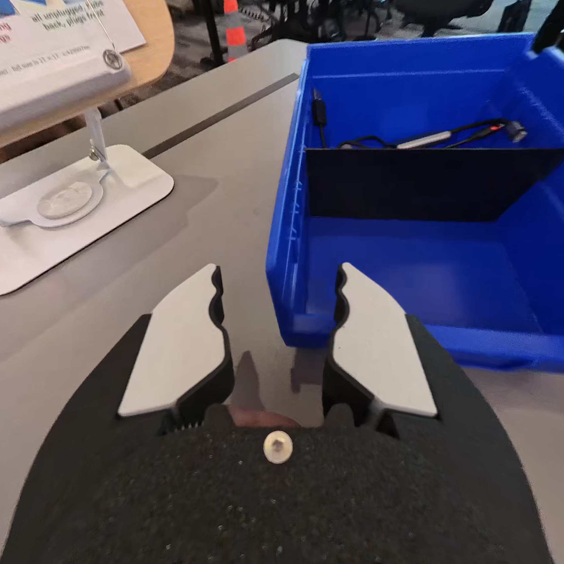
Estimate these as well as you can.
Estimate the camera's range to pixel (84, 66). 169 mm.
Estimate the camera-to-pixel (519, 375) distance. 170 mm.
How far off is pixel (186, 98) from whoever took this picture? 433 mm.
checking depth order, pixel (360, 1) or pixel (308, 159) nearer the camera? Pixel (308, 159).
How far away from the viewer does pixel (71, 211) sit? 278 mm.
